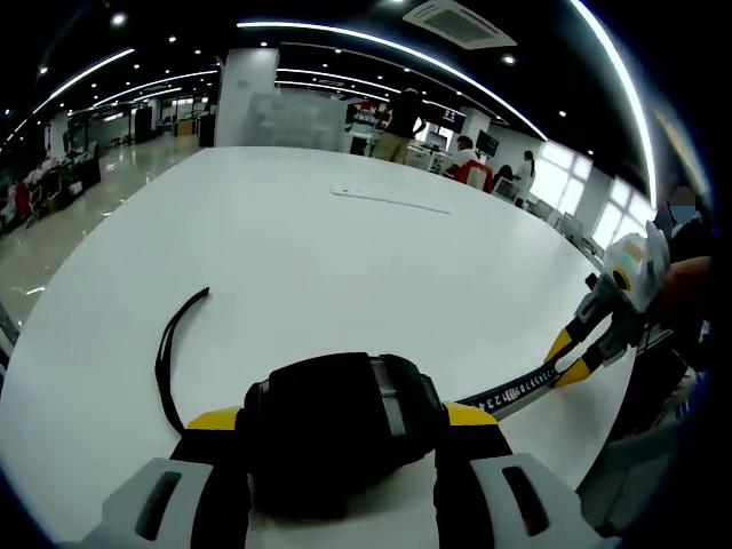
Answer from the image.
3D dist the spot at pixel (x=503, y=380) to the spot at pixel (x=526, y=414):
1.7 in
farther item, the spot at pixel (x=442, y=142) vs the spot at pixel (x=503, y=380):
the spot at pixel (x=442, y=142)
distant one of the spot at pixel (x=368, y=101), the spot at pixel (x=546, y=236):
the spot at pixel (x=368, y=101)
